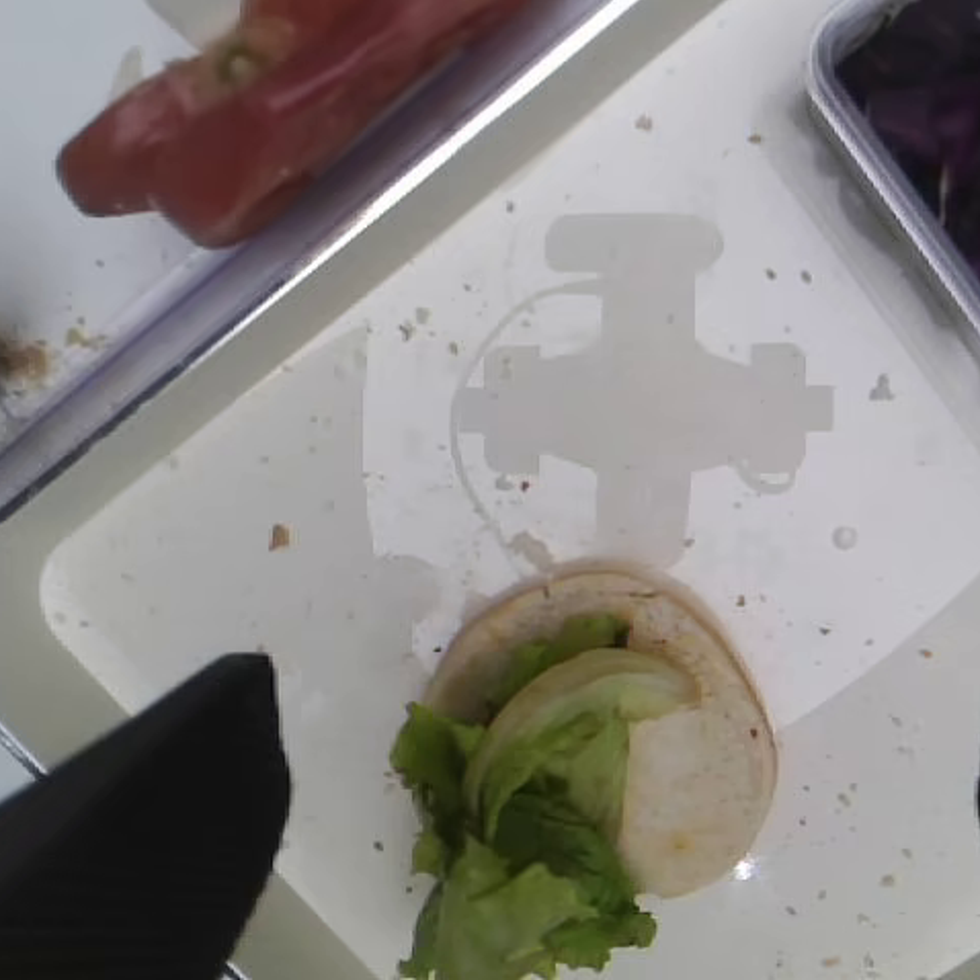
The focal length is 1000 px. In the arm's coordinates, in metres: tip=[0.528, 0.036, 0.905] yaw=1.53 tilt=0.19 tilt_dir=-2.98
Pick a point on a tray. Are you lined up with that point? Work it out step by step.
Tray: at (927, 247)
Spot straight below the gripper: (650, 489)
Offset right in the picture ≈ 0.052 m
Offset up in the picture ≈ 0.058 m
Picture right, in the arm's axes = (cos(yaw), sin(yaw)) = (cos(1.53), sin(1.53)) = (0.041, 0.999)
Picture up, in the arm's axes = (-sin(yaw), cos(yaw)) = (-0.999, 0.041)
Move = offset right × picture right + offset up × picture up = 0.052 × (0.041, 0.999) + 0.058 × (-0.999, 0.041) = (-0.056, 0.054) m
Goal = tip + move = (0.528, 0.036) + (-0.056, 0.054) = (0.472, 0.090) m
Length of the move = √((-0.056)² + 0.054²) = 0.078 m
Lined up (within 0.02 m)? 0.078 ≥ 0.02, so no
